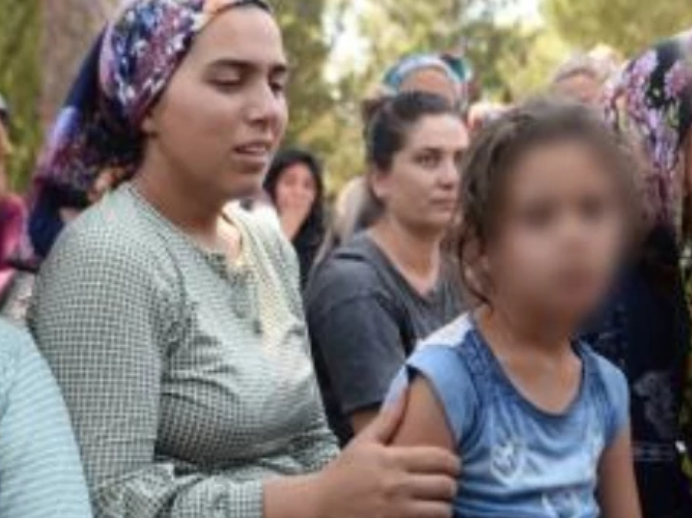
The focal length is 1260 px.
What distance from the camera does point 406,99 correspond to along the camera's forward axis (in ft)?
12.6

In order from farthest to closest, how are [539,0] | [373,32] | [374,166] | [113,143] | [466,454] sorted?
[373,32] > [539,0] > [374,166] > [113,143] > [466,454]

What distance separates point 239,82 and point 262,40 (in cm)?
9

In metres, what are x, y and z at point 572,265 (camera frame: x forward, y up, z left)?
(1.91, -0.01, -0.34)

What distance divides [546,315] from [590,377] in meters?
0.17

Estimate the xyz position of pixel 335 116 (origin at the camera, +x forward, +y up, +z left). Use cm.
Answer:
(2713, 304, 22)

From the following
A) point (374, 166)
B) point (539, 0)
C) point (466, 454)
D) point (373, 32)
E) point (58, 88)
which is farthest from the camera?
point (373, 32)

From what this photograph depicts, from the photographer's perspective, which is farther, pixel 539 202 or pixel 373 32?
pixel 373 32

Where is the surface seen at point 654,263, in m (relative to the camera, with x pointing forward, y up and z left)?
(2.40, -0.01, -0.59)

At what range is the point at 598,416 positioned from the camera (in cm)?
202

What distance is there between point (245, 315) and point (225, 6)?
525mm

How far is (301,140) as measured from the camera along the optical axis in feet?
83.7

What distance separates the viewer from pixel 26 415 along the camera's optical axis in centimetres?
187

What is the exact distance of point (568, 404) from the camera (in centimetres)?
199

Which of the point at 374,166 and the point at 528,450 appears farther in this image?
the point at 374,166

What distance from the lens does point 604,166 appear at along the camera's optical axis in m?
1.97

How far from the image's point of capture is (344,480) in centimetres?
176

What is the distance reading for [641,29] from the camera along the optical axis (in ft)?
66.8

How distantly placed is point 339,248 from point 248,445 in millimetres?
1331

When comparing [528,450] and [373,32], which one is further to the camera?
[373,32]

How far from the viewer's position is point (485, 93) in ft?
103

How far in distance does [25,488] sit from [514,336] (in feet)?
2.57

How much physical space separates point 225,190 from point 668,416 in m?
0.94
